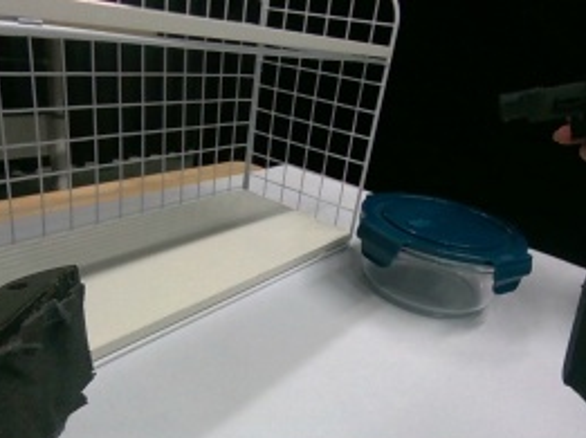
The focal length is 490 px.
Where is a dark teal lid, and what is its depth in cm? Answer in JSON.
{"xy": [427, 225], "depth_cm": 41.8}
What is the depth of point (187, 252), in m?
0.428
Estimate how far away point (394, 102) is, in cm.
74.8
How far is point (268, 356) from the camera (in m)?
0.338
